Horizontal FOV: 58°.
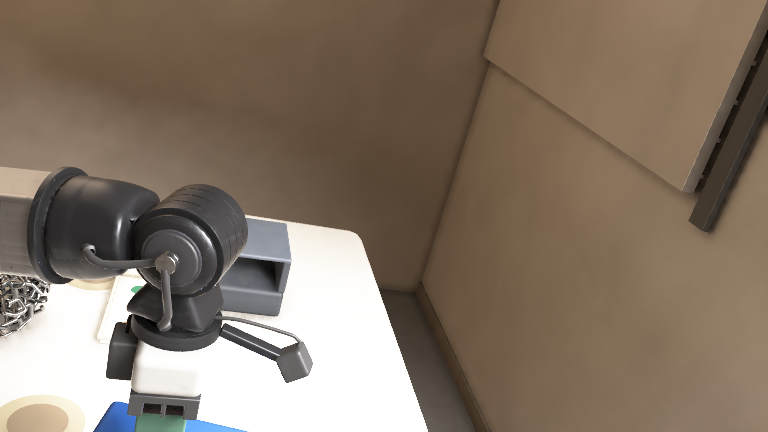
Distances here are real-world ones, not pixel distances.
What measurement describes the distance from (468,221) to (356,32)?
0.809 metres

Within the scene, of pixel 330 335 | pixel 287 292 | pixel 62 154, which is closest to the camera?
pixel 330 335

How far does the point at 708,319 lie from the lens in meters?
1.376

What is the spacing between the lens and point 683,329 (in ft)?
4.719

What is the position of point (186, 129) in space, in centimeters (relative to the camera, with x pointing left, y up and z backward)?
(72.5, 31.7, -255.1)

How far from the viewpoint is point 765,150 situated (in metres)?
1.304

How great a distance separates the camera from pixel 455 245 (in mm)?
2707

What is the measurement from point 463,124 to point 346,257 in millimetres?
1361

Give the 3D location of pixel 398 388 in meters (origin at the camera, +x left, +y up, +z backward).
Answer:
(-0.024, -0.281, -1.134)

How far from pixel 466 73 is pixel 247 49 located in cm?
82.4

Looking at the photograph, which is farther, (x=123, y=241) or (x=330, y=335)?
(x=330, y=335)

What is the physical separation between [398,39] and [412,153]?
0.453m

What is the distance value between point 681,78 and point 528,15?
0.890m

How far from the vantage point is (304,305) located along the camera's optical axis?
129.7 cm

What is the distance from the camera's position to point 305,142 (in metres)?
2.657

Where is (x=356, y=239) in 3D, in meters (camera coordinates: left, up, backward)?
(0.065, -0.055, -1.632)

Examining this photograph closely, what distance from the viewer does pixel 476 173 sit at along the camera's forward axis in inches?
103.09

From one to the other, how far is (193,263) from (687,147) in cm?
124.3

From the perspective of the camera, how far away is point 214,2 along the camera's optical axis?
7.830ft

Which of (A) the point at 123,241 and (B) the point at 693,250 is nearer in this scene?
(A) the point at 123,241

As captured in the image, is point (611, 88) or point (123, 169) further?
point (123, 169)

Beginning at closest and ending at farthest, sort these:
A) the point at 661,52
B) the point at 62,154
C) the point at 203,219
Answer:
the point at 203,219 → the point at 661,52 → the point at 62,154

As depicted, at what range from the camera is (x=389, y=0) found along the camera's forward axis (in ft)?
8.179
